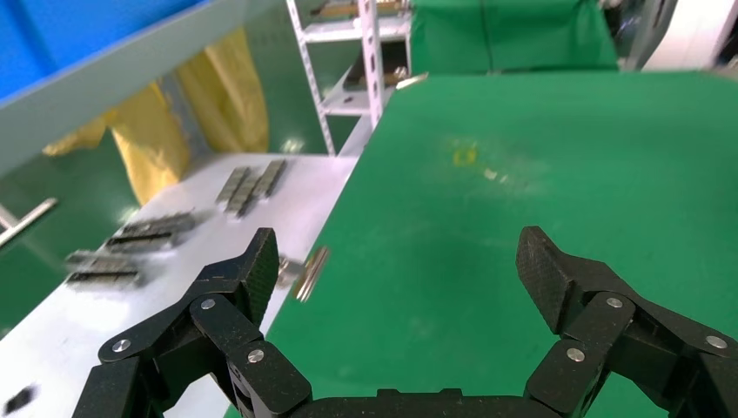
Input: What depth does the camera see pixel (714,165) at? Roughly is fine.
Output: 47 cm
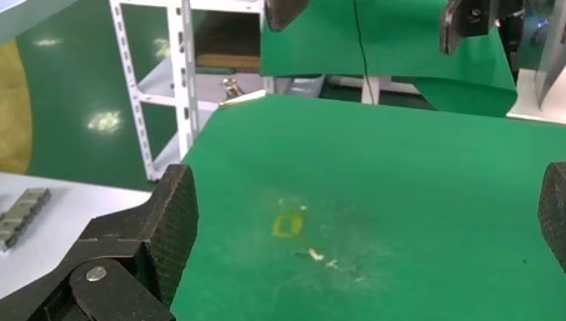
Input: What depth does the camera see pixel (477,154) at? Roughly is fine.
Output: 70 cm
